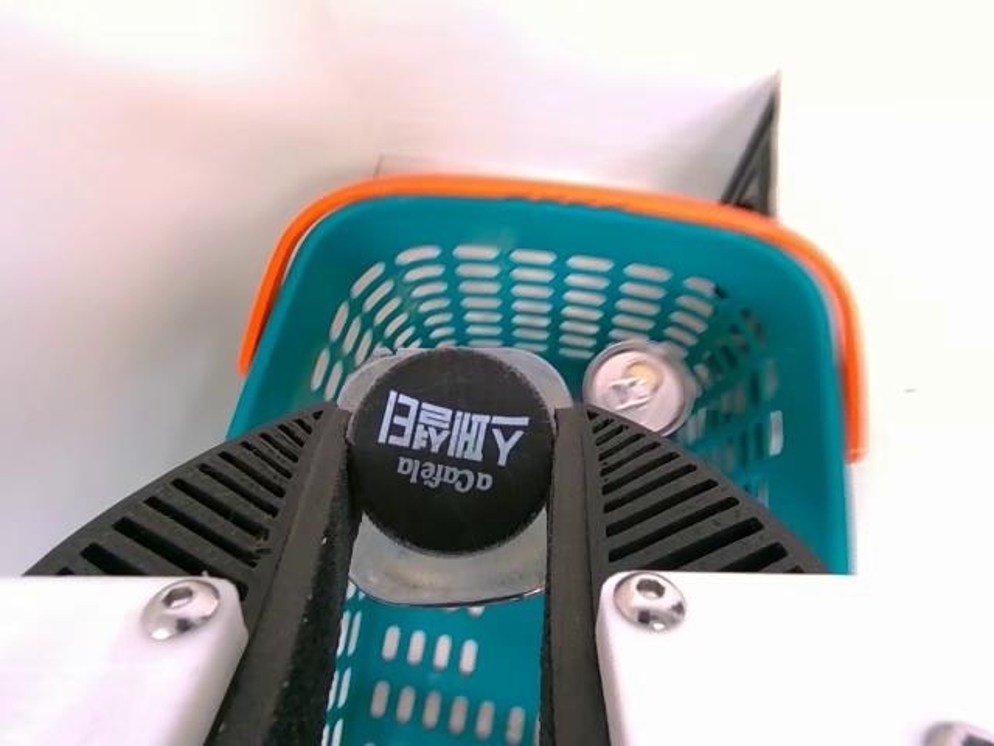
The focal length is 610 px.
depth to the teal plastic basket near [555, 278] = 15.0in.
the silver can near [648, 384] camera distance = 12.4in.
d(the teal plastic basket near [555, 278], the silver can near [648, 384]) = 4.0in.
